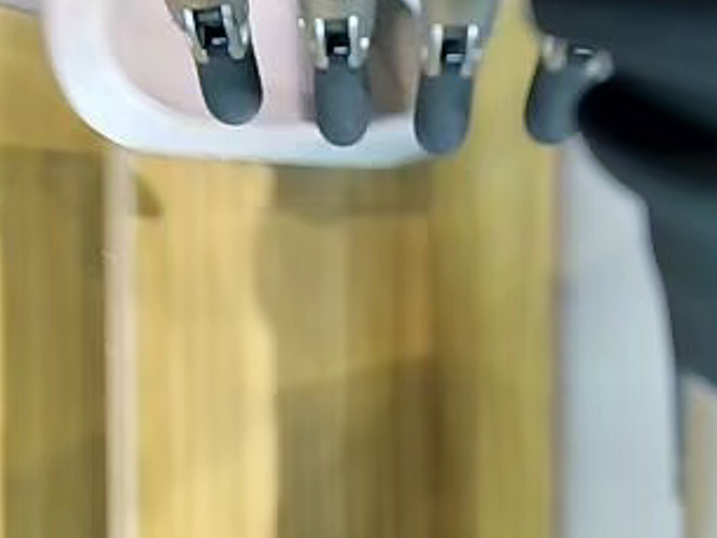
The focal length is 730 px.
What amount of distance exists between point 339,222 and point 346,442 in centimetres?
10.8

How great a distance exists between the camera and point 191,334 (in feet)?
0.968

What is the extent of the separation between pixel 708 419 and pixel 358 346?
0.282m

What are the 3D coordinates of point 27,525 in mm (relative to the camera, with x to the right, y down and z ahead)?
(-176, 138, 420)

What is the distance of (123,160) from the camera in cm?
28.0

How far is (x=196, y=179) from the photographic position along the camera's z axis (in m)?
0.297

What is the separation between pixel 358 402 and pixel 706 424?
0.937 feet

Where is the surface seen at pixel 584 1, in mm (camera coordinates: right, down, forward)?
(21, -24, 64)

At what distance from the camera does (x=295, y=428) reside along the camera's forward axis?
0.335m

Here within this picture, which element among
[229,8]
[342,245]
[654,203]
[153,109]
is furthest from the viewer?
[342,245]

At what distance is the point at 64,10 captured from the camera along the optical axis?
0.245 meters

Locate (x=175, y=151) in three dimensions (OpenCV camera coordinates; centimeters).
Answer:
(-6.7, -4.4, 28.0)

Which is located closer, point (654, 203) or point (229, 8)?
point (654, 203)

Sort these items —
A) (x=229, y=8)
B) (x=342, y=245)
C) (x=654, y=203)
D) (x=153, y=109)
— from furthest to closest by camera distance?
1. (x=342, y=245)
2. (x=153, y=109)
3. (x=229, y=8)
4. (x=654, y=203)

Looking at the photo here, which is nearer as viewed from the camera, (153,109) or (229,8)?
(229,8)

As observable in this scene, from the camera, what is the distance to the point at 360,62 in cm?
15.7

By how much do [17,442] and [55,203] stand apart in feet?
0.426

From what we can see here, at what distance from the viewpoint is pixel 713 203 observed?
0.061 metres

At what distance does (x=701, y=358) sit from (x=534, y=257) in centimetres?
31.0

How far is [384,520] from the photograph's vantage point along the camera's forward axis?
15.19 inches

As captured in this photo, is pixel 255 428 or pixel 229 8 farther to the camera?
pixel 255 428

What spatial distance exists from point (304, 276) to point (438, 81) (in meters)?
0.199

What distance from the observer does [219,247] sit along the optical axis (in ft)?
0.996
